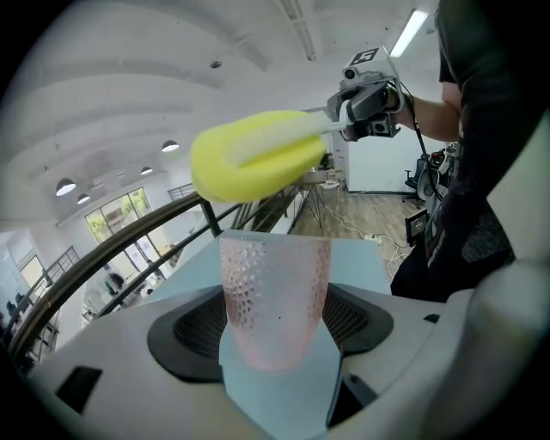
### Which has the lower depth value, pixel (228, 211) or pixel (339, 252)?
pixel (339, 252)

### Can you estimate how far pixel (365, 207) is from pixel (343, 151), in m?
2.20

### How far does pixel (386, 148) lie from the point of view of this shot, in m?
2.27

### the depth at pixel (372, 152), in m?
2.48

### Which is farther from the spot the photo was taken from, pixel (343, 151) or pixel (385, 156)?
pixel (343, 151)

### Tell me the distance from the viewpoint to pixel (365, 207). Answer in m.
2.37

### In the actual world, pixel (385, 156) is how far from pixel (339, 252), in m?
3.51

